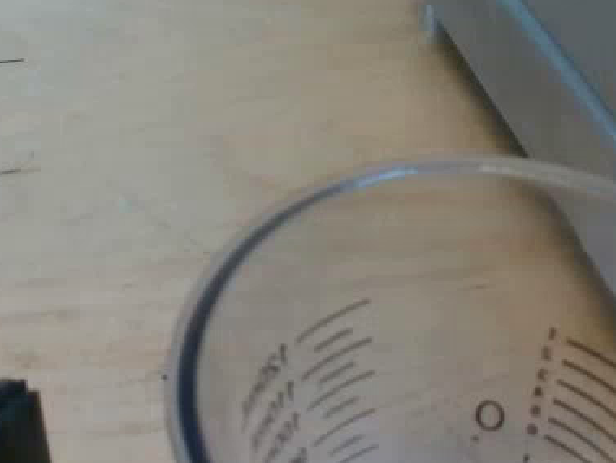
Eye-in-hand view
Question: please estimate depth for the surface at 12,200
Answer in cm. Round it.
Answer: 28cm.

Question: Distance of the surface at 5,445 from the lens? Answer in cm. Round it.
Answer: 11cm.

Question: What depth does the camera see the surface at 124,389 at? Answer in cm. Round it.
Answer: 23cm.

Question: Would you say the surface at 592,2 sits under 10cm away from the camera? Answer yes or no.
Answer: No.

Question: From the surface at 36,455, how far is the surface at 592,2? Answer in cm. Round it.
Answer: 17cm.

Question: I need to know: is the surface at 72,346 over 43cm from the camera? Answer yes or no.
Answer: No.

